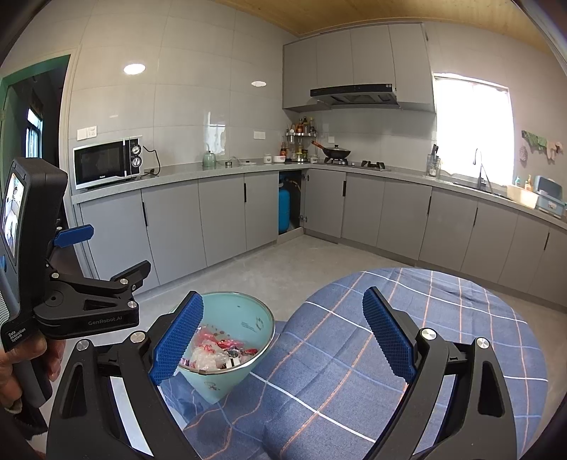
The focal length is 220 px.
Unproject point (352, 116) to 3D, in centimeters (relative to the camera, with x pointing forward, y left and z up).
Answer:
(221.1, -84.0, 136.6)

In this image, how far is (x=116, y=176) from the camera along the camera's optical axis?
996 mm

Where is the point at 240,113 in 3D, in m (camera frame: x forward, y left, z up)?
(2.017, 0.423, 1.249)

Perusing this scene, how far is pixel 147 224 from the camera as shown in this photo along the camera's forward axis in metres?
1.135

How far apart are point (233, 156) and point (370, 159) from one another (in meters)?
1.499

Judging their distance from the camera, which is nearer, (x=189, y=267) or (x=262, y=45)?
(x=189, y=267)

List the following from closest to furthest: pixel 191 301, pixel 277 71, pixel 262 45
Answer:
pixel 191 301, pixel 262 45, pixel 277 71

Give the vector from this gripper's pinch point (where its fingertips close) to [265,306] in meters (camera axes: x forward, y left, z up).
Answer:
(0.276, 0.030, -0.107)

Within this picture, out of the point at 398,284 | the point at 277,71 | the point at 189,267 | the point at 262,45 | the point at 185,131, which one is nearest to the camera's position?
the point at 398,284

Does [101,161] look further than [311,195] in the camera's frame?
No

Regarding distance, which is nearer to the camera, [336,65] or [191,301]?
[191,301]

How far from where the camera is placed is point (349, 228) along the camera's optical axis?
2047 millimetres

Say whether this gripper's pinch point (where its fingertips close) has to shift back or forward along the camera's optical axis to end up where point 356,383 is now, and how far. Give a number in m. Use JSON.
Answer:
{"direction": "forward", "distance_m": 0.107}

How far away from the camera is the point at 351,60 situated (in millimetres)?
1661

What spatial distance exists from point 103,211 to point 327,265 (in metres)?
1.654

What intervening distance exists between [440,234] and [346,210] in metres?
0.925

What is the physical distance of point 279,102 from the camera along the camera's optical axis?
235.1 centimetres

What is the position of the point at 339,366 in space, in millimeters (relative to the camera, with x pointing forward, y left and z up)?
(265, -84, -193)

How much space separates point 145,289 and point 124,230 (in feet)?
1.385

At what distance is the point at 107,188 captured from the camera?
2.874 feet

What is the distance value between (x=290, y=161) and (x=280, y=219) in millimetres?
709

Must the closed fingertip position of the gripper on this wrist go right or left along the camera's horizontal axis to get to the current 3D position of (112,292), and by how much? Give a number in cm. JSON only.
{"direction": "left", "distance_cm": 12.5}

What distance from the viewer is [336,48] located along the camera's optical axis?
5.597ft

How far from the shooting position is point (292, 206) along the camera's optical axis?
235.9 centimetres

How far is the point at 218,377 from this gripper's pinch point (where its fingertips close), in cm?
26.4

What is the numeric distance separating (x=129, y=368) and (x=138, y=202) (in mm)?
1274

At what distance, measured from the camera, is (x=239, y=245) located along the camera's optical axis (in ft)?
5.750
